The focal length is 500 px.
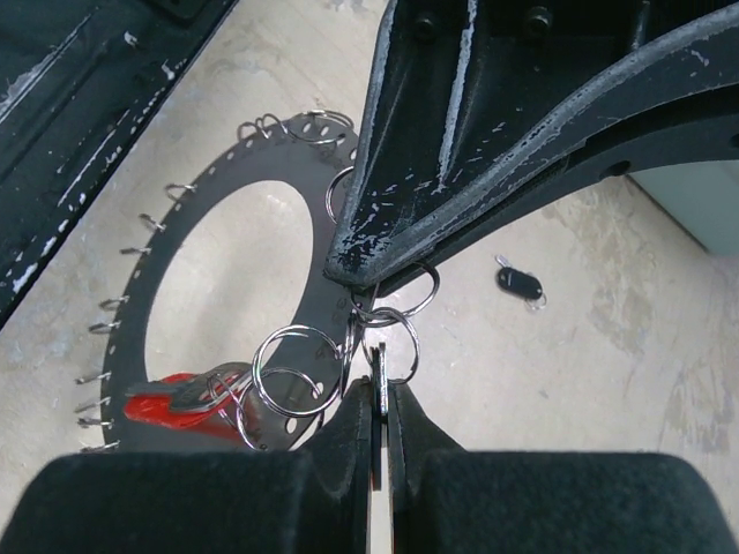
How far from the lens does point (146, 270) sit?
0.318 meters

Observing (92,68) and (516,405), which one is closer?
(92,68)

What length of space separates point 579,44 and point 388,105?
0.161 ft

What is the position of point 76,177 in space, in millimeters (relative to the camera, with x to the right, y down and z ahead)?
(-180, -61, 314)

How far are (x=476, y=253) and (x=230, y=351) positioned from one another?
22.2 cm

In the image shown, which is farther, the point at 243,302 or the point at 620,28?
the point at 243,302

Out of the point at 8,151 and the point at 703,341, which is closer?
the point at 8,151

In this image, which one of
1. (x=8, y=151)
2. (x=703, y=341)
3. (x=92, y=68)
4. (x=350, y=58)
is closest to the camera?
(x=8, y=151)

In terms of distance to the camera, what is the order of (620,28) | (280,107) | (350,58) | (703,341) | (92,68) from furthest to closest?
(703,341) > (350,58) > (280,107) > (92,68) > (620,28)

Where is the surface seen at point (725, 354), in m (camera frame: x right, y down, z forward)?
(0.407, 0.089, 0.552)

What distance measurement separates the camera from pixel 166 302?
319mm

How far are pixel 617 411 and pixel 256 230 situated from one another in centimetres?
36.3

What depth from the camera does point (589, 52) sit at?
11.9cm

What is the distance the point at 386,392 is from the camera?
12.2 centimetres

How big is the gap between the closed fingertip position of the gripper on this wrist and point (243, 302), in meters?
0.210

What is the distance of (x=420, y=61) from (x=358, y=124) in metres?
0.297

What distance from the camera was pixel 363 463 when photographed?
83 millimetres

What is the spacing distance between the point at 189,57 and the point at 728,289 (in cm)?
63.1

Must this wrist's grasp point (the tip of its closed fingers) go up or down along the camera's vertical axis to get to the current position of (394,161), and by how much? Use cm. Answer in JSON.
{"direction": "up", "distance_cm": 5.8}

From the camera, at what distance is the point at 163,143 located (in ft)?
1.130

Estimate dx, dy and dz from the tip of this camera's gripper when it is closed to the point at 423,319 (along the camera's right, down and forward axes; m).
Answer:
(0.039, 0.005, 0.246)

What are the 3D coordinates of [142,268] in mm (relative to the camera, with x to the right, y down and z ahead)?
(-141, -5, 317)

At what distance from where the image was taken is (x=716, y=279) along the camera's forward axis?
58.1 cm

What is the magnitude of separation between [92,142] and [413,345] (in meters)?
0.259

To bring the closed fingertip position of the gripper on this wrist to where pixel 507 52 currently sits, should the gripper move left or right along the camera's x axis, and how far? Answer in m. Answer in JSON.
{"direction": "right", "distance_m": 0.032}

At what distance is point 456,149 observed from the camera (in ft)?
0.409

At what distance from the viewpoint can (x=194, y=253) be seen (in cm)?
33.4
